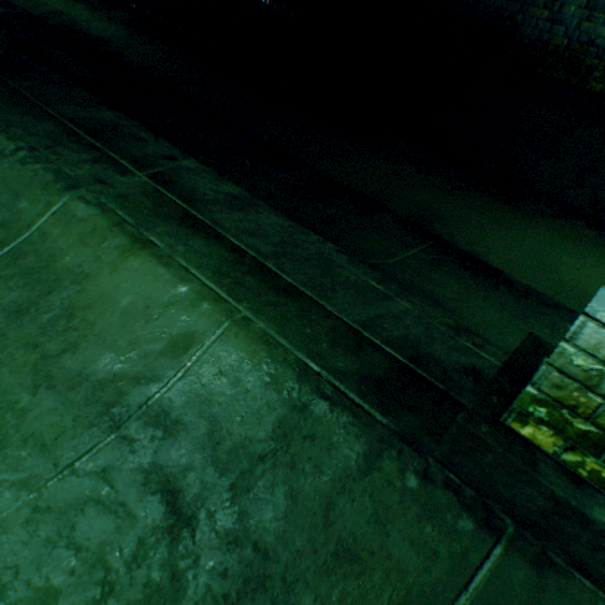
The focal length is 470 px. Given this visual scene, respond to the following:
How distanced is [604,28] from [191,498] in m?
5.85

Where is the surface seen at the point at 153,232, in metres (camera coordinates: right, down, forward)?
(-0.75, -0.34, 2.35)

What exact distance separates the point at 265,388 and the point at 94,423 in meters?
0.69

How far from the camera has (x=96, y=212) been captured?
2406 millimetres

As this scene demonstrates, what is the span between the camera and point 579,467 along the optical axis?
1.37m

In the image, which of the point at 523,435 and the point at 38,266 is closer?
the point at 523,435

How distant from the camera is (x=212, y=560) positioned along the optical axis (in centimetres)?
150

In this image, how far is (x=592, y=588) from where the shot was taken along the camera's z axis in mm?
1358

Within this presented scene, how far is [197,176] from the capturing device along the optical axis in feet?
9.38

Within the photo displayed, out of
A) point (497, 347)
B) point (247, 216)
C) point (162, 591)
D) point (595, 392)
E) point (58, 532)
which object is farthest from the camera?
point (247, 216)

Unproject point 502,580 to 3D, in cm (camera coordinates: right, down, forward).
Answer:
(59, 83, 137)

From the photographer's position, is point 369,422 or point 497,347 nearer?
point 369,422

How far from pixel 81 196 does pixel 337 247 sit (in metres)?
1.38

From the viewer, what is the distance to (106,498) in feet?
5.30

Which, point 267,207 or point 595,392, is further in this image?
point 267,207

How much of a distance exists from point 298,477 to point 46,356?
123 cm

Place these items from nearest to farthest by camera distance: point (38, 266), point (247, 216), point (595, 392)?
point (595, 392) → point (38, 266) → point (247, 216)

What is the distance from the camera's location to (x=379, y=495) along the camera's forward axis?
1.54 m

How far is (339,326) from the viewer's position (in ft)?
6.71

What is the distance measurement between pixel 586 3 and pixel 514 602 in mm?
5734

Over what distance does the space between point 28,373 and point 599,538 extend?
2.11 m

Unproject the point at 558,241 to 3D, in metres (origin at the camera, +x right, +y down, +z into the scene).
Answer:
(2.14, -0.50, 4.02)

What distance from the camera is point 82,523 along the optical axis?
1555 millimetres
